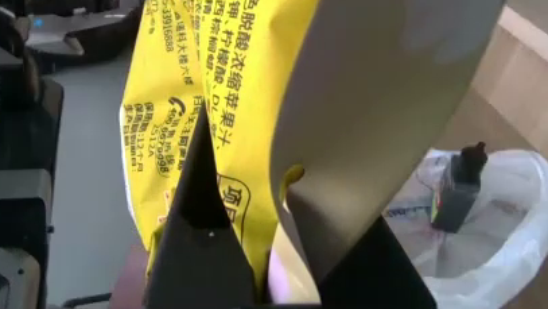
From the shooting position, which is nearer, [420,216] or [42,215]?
[42,215]

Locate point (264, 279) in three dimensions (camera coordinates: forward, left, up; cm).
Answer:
(7.4, 0.2, -2.1)

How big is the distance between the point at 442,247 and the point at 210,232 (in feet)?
2.082

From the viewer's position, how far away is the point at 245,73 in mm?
68

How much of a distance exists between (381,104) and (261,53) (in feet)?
0.062

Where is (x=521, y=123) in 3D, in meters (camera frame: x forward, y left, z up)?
(0.796, -0.414, 0.055)

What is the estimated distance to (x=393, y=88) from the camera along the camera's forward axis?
0.063m

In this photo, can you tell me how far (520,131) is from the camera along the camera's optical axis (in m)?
0.803

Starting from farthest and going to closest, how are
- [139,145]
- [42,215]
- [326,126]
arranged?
[42,215]
[139,145]
[326,126]

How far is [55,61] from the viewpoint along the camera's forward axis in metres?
1.715

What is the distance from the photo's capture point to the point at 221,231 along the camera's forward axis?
0.257ft

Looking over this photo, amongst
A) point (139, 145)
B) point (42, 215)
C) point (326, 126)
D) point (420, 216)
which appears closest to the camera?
point (326, 126)

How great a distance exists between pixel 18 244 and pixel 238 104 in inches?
21.10

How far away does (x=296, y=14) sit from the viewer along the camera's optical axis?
64 millimetres

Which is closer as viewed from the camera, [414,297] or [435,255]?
[414,297]

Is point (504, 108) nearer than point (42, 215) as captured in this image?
No

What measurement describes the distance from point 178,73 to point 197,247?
4.8cm

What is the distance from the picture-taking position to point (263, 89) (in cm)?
6.6

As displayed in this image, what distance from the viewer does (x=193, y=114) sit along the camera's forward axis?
0.105m

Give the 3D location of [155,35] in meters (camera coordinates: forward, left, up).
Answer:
(0.110, 0.031, 0.031)

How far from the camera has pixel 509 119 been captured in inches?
32.28

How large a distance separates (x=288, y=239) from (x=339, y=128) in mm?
19

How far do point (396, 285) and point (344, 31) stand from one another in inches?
1.67
